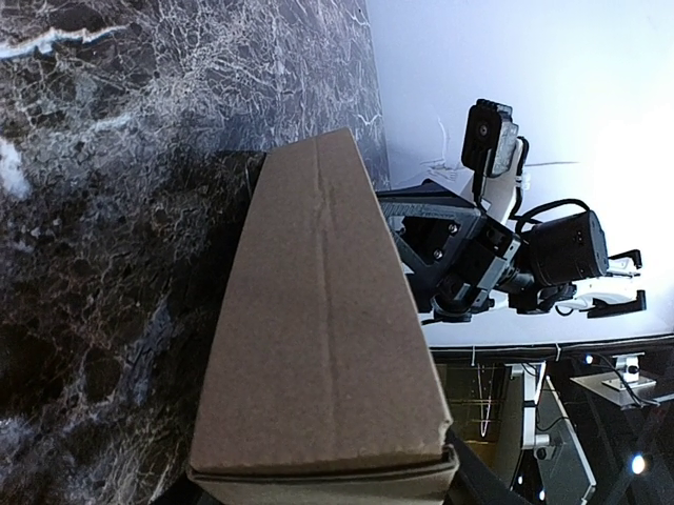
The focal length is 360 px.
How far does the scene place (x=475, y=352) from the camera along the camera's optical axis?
2.474 ft

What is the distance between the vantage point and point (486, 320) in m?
0.735

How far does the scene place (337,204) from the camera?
12.4 centimetres

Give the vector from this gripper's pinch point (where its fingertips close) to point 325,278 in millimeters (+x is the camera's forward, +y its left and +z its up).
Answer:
(1, 3, 48)

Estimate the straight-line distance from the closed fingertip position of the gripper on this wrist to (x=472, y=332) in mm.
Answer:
747

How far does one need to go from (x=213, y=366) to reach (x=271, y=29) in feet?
0.720

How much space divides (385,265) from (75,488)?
11.6 centimetres

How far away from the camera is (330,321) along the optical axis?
80mm

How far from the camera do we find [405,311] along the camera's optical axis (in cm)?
7.9

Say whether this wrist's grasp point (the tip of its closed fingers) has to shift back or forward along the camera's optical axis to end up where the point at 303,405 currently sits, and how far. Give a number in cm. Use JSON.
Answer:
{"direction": "back", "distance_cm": 2.9}

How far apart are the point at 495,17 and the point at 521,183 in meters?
0.544

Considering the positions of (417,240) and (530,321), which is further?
(530,321)

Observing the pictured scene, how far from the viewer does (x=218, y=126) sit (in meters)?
0.159

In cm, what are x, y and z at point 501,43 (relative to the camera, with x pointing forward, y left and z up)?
(56.3, -33.7, 40.8)

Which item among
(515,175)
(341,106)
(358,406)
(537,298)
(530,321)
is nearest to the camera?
(358,406)

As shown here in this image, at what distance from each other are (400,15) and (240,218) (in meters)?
0.653

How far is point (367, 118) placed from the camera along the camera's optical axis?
47.5cm

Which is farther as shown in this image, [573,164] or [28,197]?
[573,164]

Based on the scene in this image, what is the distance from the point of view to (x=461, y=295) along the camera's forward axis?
0.242 meters

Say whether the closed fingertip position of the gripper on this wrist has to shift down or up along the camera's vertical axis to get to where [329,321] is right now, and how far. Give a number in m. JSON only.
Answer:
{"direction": "up", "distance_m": 0.039}

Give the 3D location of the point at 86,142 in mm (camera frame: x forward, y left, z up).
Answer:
(91, 75, 35)

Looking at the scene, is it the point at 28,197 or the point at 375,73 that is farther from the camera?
the point at 375,73

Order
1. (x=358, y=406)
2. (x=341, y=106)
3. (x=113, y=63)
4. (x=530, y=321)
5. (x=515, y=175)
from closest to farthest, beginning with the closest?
1. (x=358, y=406)
2. (x=113, y=63)
3. (x=515, y=175)
4. (x=341, y=106)
5. (x=530, y=321)

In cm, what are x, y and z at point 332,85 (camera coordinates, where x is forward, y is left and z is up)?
(32.9, -0.4, 16.5)

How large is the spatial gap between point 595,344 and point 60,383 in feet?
3.030

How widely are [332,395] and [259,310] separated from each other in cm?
3.1

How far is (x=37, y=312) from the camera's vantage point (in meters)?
0.075
